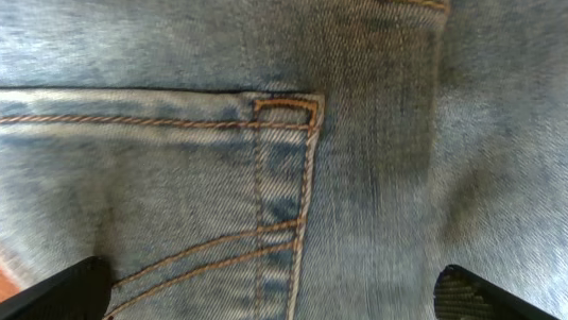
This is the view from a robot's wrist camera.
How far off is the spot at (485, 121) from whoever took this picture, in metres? 0.107 metres.
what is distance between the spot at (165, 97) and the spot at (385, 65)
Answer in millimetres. 65 millimetres.
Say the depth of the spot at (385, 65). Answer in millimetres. 101 millimetres.
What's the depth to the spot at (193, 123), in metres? 0.101 metres.
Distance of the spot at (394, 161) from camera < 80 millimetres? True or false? False.
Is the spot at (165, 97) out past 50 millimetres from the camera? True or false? True.
